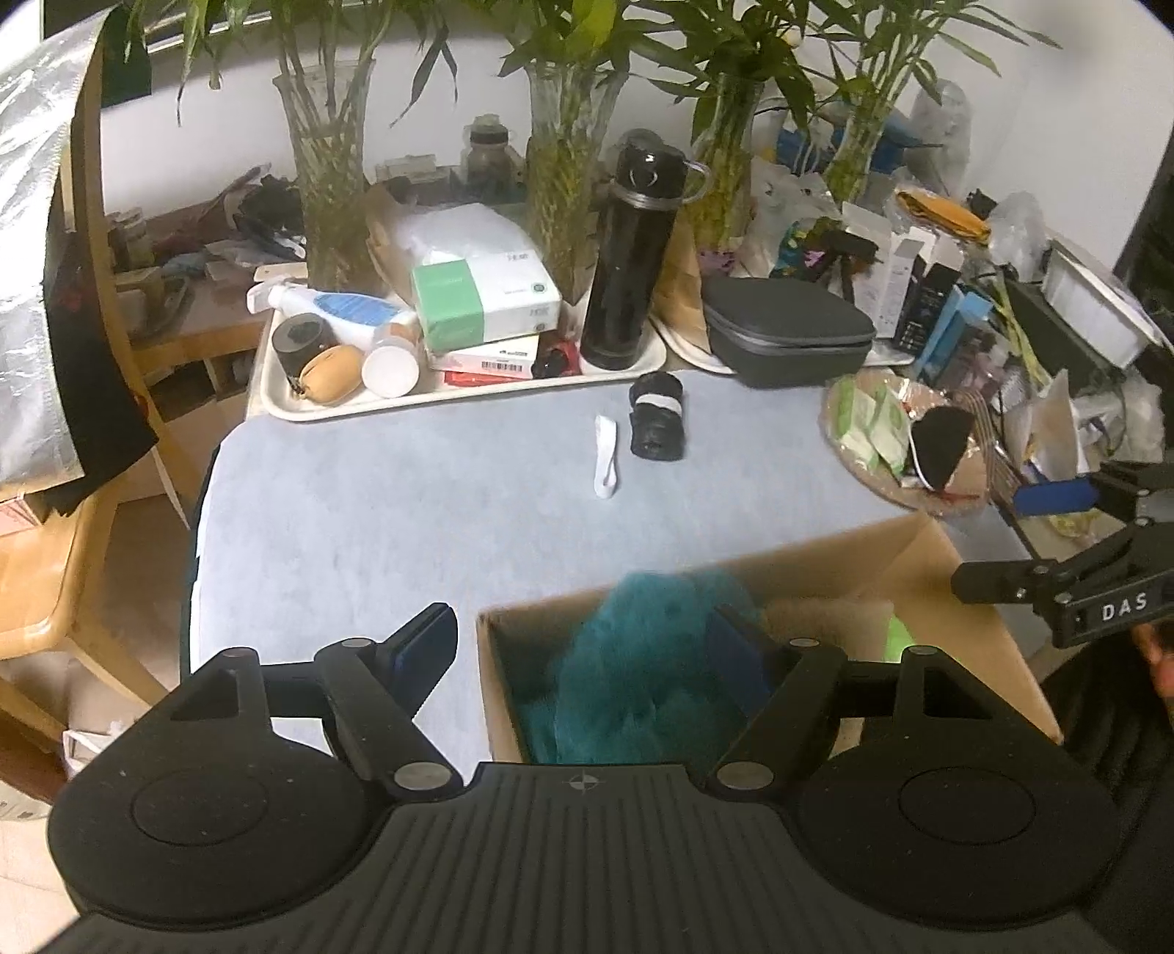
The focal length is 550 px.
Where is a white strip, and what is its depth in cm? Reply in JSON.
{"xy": [666, 402], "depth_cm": 49.7}
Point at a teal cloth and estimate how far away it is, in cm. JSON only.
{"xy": [633, 693], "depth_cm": 17.0}
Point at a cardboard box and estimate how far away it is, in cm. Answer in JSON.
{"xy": [902, 561], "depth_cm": 28.8}
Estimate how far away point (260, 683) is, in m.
0.077
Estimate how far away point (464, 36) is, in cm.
72.9
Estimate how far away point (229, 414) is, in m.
0.774
